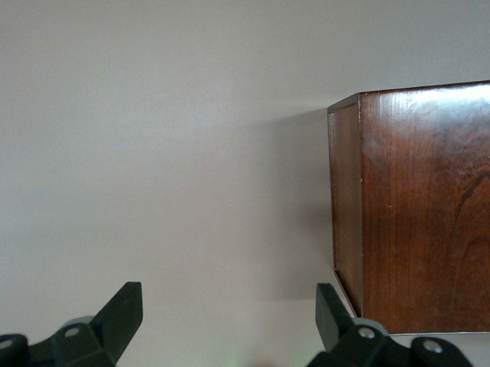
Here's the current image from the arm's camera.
Q1. The wooden box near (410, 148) left of the gripper?
A1. No

Q2. Along the gripper's axis, how far is the wooden box ahead of the jaws? Measure in centimetres.
A2. Approx. 22.4 cm

